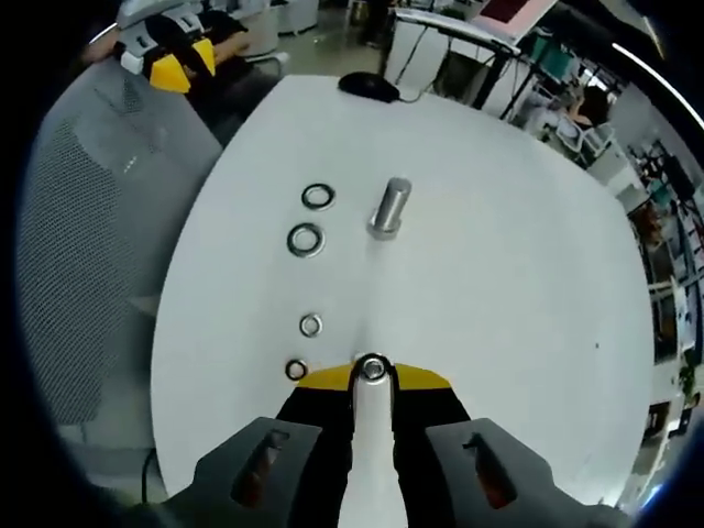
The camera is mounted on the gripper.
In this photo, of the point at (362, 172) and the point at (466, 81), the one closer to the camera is the point at (362, 172).
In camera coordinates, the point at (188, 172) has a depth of 21cm.
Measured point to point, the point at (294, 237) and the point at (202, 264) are 10cm apart.
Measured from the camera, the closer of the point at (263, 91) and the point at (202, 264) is the point at (202, 264).
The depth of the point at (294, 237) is 21cm.
